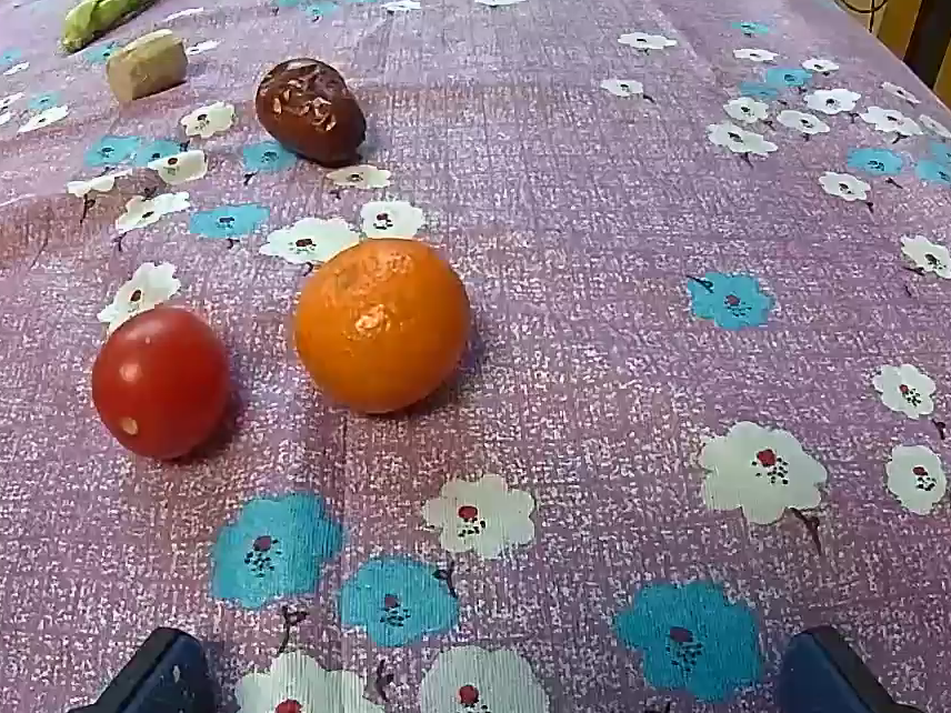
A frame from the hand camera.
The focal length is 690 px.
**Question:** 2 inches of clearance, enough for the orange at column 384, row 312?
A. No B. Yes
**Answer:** B

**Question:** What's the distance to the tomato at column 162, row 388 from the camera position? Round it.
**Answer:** 5 inches.

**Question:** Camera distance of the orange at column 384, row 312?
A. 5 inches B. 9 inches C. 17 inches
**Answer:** A

